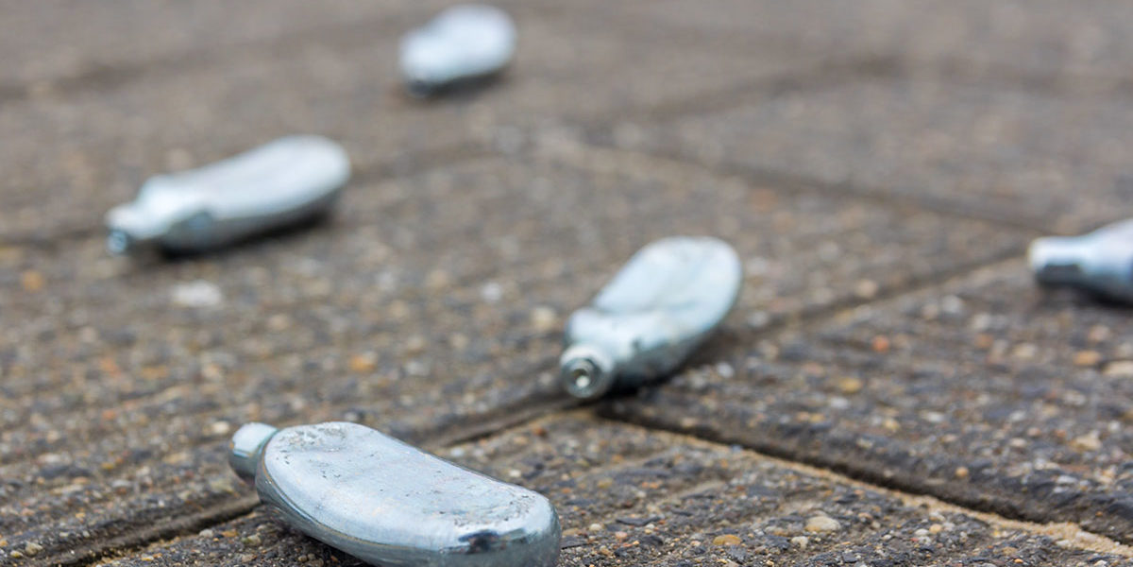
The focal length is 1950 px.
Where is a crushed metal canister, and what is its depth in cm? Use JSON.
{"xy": [231, 197], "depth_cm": 44.2}
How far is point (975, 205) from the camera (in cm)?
46.4
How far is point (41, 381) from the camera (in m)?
0.385
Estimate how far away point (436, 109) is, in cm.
55.4
